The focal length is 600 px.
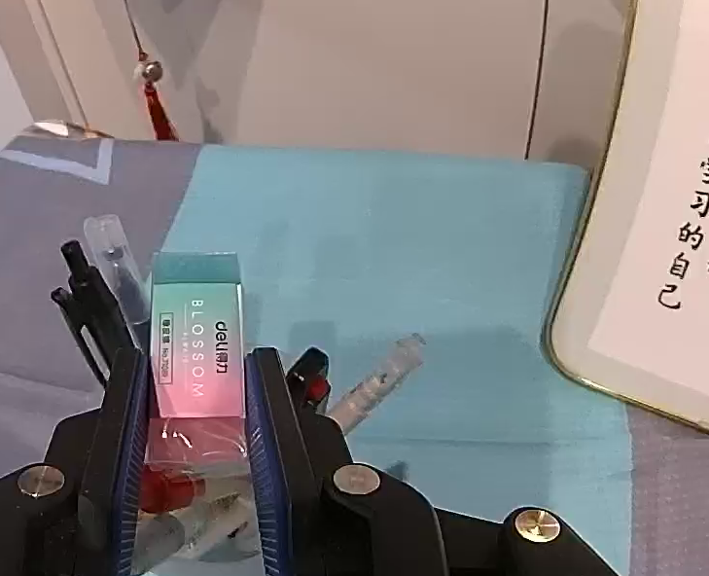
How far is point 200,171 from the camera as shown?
1.208ft

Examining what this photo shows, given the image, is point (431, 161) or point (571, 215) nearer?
point (571, 215)

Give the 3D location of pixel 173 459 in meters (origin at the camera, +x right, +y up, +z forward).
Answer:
(-0.034, -0.035, 0.113)

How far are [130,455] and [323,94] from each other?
548 millimetres

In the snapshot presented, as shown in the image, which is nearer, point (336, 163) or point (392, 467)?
point (392, 467)

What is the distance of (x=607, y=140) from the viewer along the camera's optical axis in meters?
0.23

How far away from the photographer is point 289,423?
0.10 m

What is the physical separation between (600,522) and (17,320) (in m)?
0.31

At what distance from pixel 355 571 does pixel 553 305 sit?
8.34 inches

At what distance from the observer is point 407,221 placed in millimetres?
336

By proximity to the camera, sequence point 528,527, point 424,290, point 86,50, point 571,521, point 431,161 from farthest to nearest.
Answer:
point 86,50
point 431,161
point 424,290
point 571,521
point 528,527

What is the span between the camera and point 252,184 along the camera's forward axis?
0.36 metres

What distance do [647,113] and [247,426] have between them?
0.19 metres

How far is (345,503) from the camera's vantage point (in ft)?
0.26

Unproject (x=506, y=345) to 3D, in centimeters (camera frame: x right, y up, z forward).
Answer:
(7.4, -2.9, 28.5)

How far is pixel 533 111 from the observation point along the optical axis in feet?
1.84

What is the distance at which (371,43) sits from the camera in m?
0.53

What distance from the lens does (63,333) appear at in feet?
0.95

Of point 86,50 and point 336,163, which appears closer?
point 336,163

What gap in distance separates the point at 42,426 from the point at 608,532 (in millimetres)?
263

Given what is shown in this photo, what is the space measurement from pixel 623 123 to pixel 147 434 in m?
0.21

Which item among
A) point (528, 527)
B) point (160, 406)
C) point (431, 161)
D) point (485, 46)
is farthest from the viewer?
point (485, 46)

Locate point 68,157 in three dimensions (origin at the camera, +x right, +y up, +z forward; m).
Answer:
(-0.200, 0.091, 0.380)
